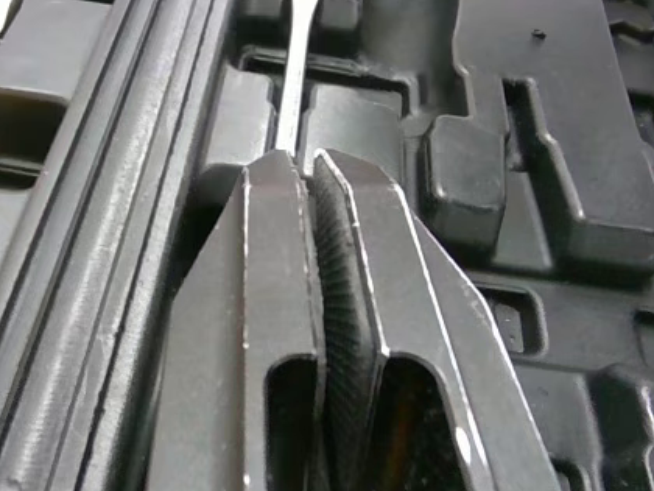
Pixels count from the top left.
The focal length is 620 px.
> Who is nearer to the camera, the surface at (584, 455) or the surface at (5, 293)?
the surface at (5, 293)
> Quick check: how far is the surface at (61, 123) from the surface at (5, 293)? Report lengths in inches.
1.7 inches
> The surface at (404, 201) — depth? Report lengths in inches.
3.0 inches
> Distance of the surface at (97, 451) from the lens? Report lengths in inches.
3.2 inches
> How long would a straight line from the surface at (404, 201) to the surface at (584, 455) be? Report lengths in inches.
2.4 inches
